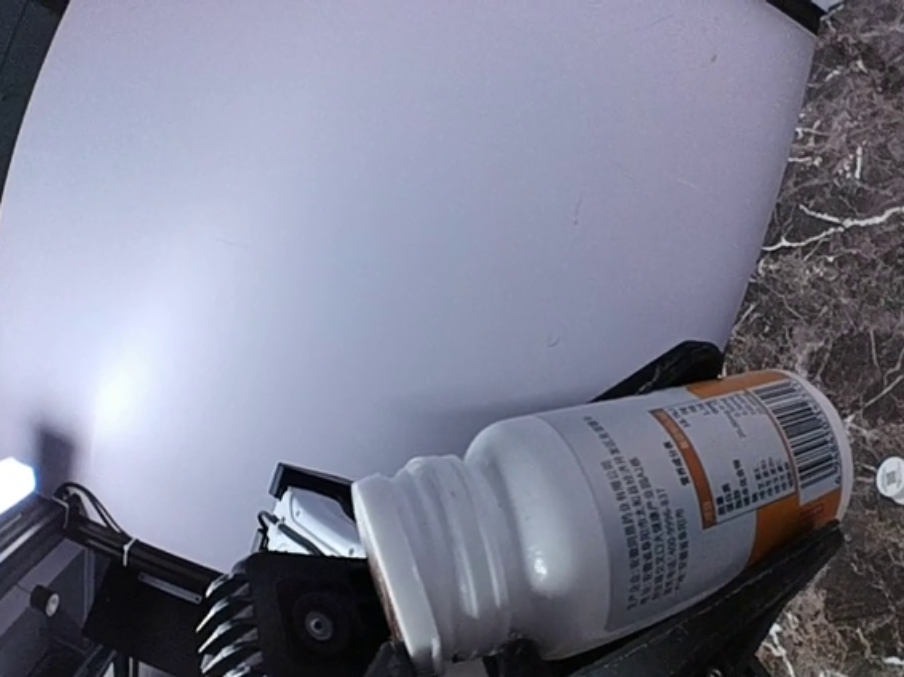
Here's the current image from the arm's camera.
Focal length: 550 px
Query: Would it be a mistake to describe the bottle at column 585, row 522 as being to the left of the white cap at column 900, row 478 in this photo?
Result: No
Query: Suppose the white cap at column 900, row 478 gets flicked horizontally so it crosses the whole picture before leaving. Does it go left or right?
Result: Left
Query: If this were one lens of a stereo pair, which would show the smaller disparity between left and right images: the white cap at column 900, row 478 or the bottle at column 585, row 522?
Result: The white cap
